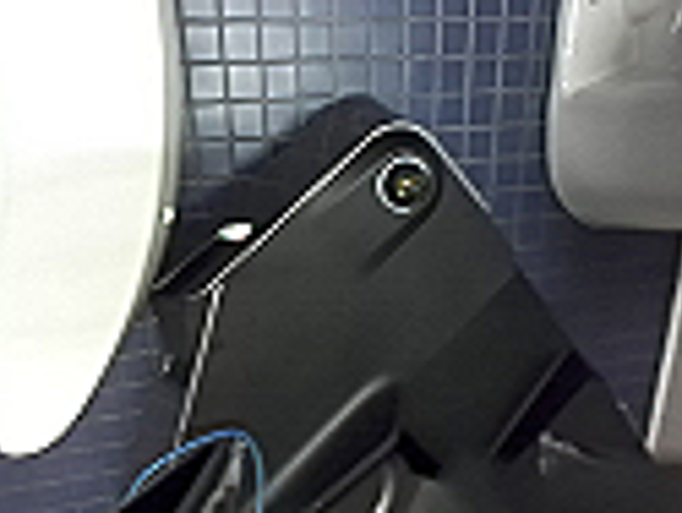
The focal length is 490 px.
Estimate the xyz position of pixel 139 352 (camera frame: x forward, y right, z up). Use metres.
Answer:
(0.744, -0.318, -0.150)

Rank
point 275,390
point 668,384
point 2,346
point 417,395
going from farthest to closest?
point 668,384, point 417,395, point 275,390, point 2,346

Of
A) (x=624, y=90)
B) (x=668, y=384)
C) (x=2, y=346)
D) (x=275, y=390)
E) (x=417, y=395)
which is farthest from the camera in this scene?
(x=668, y=384)

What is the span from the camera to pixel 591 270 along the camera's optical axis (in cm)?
91.5

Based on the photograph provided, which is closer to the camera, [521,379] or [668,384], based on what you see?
[521,379]

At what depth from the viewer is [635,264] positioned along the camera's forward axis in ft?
3.08

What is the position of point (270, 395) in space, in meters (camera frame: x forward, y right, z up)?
(0.473, -0.070, -0.137)

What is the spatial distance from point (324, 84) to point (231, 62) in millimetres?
131

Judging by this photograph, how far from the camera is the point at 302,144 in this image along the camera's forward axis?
0.56 m

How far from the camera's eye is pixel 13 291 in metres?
0.28

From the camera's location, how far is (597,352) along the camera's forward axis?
0.98 meters

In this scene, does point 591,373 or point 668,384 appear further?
point 668,384

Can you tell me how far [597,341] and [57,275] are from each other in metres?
0.96

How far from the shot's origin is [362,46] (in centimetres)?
70.2

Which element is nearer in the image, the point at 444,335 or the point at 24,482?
the point at 444,335

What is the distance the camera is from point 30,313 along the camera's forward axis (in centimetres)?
28.3

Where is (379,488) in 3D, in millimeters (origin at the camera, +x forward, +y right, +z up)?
(459, 36, -219)

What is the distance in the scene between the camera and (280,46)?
2.210 feet

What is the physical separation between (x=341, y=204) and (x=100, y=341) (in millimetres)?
253

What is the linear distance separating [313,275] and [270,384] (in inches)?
4.55

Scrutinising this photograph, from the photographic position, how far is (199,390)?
44.2 centimetres

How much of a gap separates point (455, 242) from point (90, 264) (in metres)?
0.36

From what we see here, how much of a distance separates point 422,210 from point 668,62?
466mm
